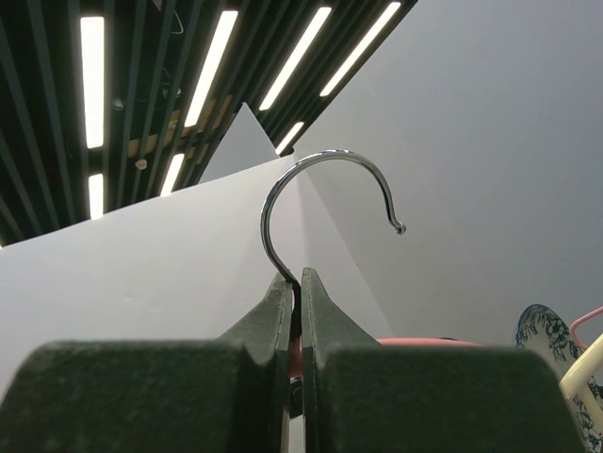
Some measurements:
> what is distance between the spot at pixel (107, 113) and the spot at pixel (65, 72)
Use feet. Use a full sentence.
distance from the spot at pixel (107, 113) to the spot at pixel (65, 72) is roughly 1.4 ft
> Compare the spot at pixel (132, 170) with the spot at pixel (107, 113): which one is closer to the camera? Use a full sentence.
The nearer to the camera, of the spot at pixel (132, 170) and the spot at pixel (107, 113), is the spot at pixel (107, 113).
> How far back from the lens is the spot at pixel (281, 19)? Use feet. Use a full sentence.
The distance from the camera to the spot at pixel (281, 19) is 8.2 ft.
